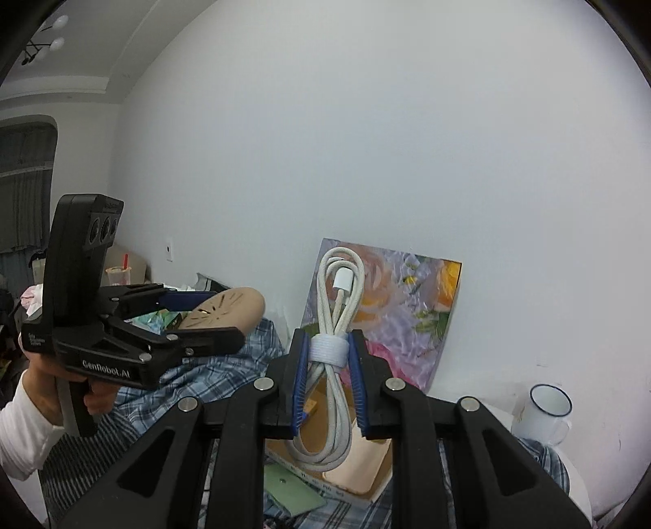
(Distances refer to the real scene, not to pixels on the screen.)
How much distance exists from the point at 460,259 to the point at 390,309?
17.0 centimetres

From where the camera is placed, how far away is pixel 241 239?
0.733 m

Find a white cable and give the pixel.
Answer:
[332,366]

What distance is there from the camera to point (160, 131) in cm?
101.5

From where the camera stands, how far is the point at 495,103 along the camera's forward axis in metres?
0.330

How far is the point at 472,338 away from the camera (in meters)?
0.436

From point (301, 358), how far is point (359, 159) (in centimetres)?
50.6

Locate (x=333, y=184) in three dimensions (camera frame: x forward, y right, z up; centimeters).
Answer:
(54.8, 2.1, 19.8)

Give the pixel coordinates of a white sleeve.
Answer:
[25,427]

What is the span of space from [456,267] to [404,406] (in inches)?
15.47

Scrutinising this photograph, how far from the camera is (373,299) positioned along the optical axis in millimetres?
470

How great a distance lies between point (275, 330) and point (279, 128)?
0.542m

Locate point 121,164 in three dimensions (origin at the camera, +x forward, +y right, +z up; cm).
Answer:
(150.9, -179.6, 94.8)

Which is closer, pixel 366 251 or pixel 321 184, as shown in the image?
pixel 366 251

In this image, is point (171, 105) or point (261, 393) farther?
point (171, 105)

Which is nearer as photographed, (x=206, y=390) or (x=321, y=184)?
(x=206, y=390)

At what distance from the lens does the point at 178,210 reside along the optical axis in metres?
0.942

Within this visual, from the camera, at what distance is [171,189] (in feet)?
3.151

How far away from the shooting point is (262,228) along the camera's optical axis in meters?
0.680
